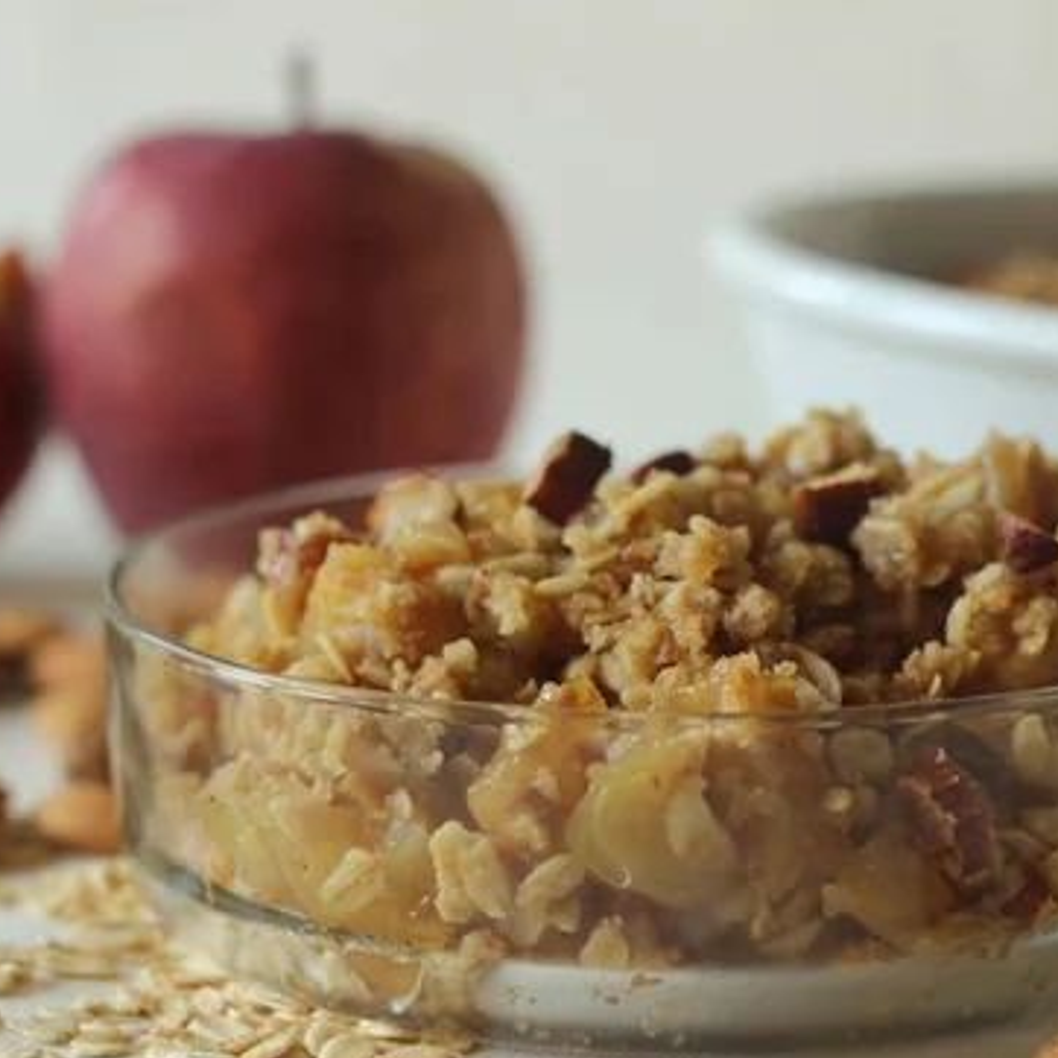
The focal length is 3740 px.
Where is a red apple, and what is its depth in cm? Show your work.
Pixel: (276, 317)
Edges: (42, 346), (521, 282)
Size in pixels = √((521 - 42)² + (346 - 282)²) = 483 px
True size ≈ 8.2 cm
Depth = focal length × true size / size in pixels = 3740 × 8.2 / 483 = 63.5 cm
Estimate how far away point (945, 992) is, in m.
0.417
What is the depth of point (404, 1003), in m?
0.419
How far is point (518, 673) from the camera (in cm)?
42.7
